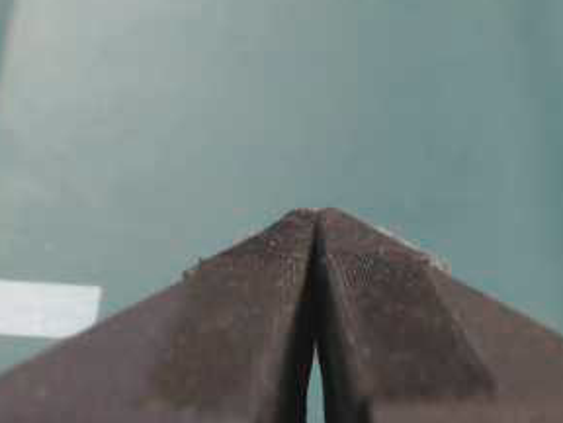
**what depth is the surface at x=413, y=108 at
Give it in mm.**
around 388mm

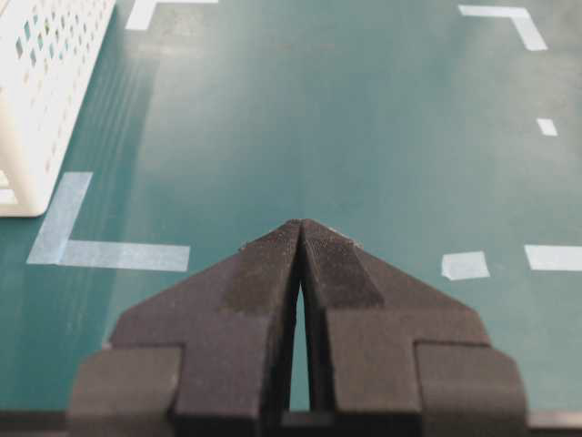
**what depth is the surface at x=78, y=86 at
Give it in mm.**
around 396mm

